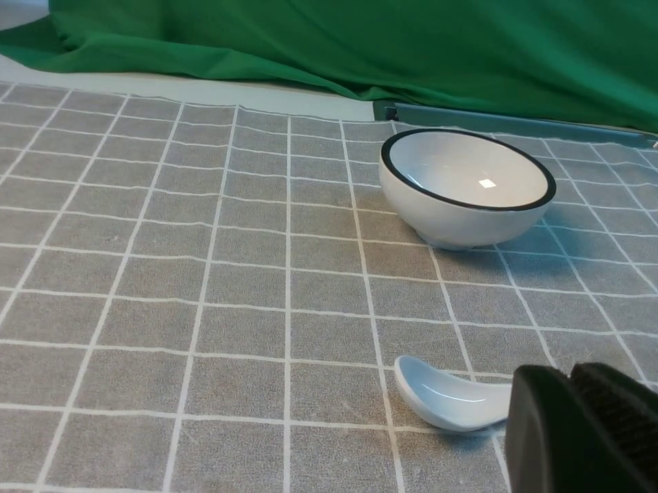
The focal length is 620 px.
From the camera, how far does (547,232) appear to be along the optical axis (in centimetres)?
45.1

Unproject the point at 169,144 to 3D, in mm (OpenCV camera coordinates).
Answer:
(-125, -80, 484)

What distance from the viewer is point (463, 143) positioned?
1.455 feet

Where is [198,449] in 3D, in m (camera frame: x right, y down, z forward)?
(-0.055, 0.086, 0.259)

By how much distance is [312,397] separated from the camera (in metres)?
0.292

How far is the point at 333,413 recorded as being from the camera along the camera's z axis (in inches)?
11.24

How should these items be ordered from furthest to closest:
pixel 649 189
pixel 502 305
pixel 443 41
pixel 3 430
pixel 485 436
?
pixel 443 41, pixel 649 189, pixel 502 305, pixel 485 436, pixel 3 430

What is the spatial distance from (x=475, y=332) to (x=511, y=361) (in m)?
0.026

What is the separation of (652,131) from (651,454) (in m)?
0.657

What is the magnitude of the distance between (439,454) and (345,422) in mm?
44

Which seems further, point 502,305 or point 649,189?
point 649,189

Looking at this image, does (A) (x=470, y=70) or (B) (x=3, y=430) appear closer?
(B) (x=3, y=430)

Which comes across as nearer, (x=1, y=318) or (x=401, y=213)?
(x=1, y=318)

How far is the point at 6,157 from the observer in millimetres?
433

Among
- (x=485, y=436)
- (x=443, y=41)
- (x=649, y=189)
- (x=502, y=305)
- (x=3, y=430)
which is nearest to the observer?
(x=3, y=430)

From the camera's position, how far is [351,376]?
307 millimetres

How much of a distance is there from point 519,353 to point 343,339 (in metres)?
0.097

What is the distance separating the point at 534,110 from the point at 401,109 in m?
0.143

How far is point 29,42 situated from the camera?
598 millimetres

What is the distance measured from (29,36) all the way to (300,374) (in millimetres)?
486

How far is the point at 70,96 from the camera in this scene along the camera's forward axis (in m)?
0.528

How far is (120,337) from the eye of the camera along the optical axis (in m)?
0.306

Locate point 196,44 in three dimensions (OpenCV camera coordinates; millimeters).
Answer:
(-130, -198, 609)
